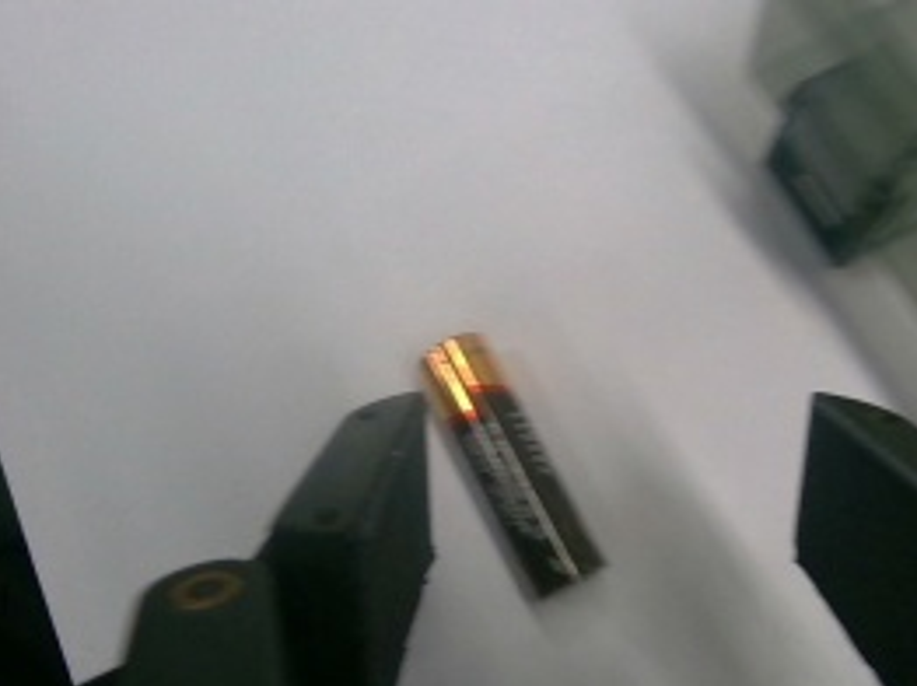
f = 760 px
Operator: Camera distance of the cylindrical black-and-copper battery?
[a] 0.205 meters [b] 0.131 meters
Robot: b
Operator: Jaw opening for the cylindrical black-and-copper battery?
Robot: 0.013 meters
